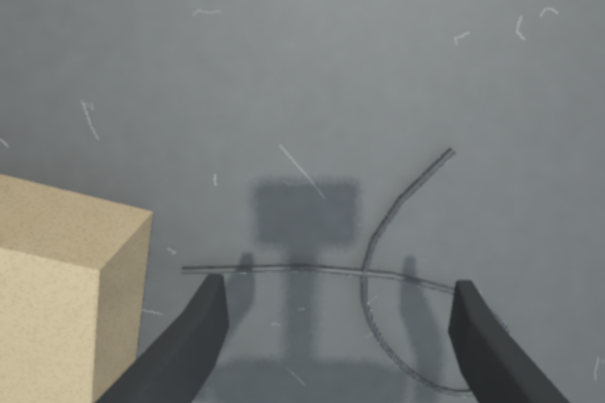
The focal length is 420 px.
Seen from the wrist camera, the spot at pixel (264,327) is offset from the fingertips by 0.04 m to the left.
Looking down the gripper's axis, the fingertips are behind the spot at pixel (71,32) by 0.07 m.
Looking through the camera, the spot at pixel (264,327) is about 0.22 m away.
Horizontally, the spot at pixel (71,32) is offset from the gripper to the left.
